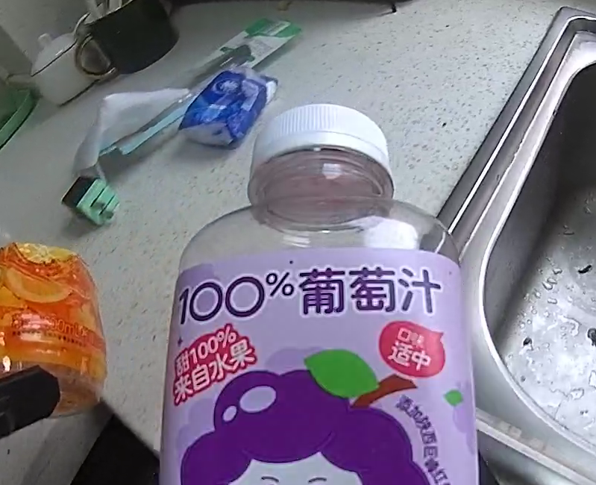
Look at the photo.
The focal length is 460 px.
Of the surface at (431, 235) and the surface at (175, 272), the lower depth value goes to the surface at (431, 235).
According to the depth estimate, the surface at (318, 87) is 34.4 centimeters from the camera.
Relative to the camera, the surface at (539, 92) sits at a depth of 27.3 centimeters.
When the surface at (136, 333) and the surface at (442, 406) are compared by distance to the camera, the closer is the surface at (442, 406).
